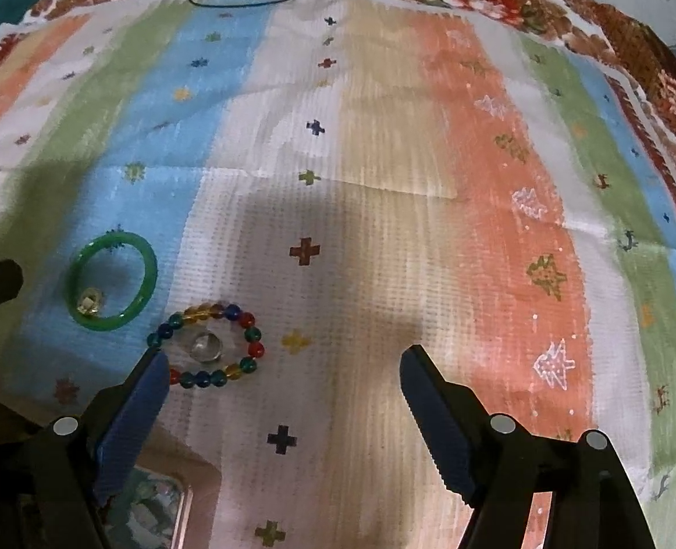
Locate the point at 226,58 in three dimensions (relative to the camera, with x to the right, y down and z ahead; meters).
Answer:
(-0.115, -0.236, 0.325)

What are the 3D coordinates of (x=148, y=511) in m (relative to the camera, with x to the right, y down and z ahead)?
(-0.097, 0.131, 0.143)

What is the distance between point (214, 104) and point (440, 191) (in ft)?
0.694

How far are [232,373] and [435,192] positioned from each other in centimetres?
19.2

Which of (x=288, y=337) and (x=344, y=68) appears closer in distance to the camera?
(x=288, y=337)

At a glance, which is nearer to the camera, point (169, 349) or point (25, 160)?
point (169, 349)

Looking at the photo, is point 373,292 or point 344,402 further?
point 373,292

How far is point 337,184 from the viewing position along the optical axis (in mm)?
253

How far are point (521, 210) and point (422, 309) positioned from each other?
0.134 meters

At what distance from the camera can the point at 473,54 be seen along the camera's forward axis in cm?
38.7

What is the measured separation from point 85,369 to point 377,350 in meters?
0.183

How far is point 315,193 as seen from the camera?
0.813 feet

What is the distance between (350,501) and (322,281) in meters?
0.131

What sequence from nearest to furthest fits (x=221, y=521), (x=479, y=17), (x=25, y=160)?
(x=221, y=521), (x=25, y=160), (x=479, y=17)

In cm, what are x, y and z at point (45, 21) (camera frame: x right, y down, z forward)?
(-56.1, -51.0, 39.3)

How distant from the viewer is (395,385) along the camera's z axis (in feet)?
0.653

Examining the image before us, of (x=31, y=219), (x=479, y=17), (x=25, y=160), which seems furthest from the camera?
(x=479, y=17)

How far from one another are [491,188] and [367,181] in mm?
108

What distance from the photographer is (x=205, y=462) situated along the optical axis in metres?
0.168

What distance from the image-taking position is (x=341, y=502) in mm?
165

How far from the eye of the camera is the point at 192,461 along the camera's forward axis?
0.545 feet

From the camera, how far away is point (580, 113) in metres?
0.373

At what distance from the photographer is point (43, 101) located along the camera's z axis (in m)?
0.282
